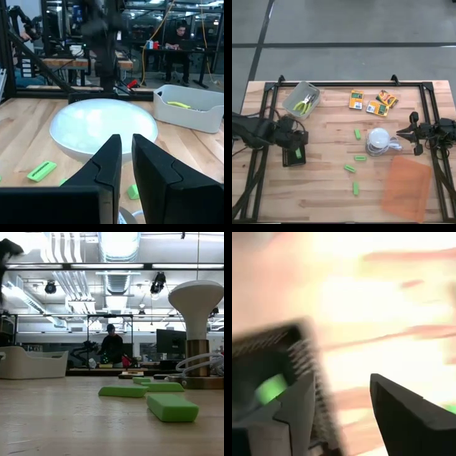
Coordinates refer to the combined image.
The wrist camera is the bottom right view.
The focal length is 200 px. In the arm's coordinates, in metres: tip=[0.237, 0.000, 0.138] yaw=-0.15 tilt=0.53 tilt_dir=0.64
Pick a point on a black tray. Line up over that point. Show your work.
Black tray: at (248, 381)
Spot straight below the gripper: (291, 364)
Error right in the image ≈ -0.045 m
Error up in the image ≈ -0.018 m
Image right, in the arm's axes = (cos(yaw), sin(yaw)) = (cos(-0.15), sin(-0.15)) = (0.989, -0.149)
Image up, in the arm's axes = (-sin(yaw), cos(yaw)) = (0.149, 0.989)
Move = error right · image right + error up · image up = -0.045 · (0.989, -0.149) + (-0.018) · (0.149, 0.989) = (-0.047, -0.011) m
Target = tip + move = (0.237, 0.000) + (-0.047, -0.011) = (0.190, -0.011) m
Distance to move = √((-0.047)² + (-0.011)²) = 0.048 m
Lined up before the move (within 0.02 m)? 0.048 ≥ 0.02, so no
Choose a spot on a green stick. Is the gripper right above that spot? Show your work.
Green stick: at (271, 389)
Spot straight below the gripper: (291, 364)
Error right in the image ≈ -0.021 m
Error up in the image ≈ -0.027 m
Image right, in the arm's axes = (cos(yaw), sin(yaw)) = (cos(-0.15), sin(-0.15)) = (0.989, -0.149)
Image up, in the arm's axes = (-sin(yaw), cos(yaw)) = (0.149, 0.989)
Move = error right · image right + error up · image up = -0.021 · (0.989, -0.149) + (-0.027) · (0.149, 0.989) = (-0.025, -0.024) m
Target = tip + move = (0.237, 0.000) + (-0.025, -0.024) = (0.212, -0.024) m
Distance to move = √((-0.025)² + (-0.024)²) = 0.035 m
Lined up (within 0.02 m)? 0.035 ≥ 0.02, so no
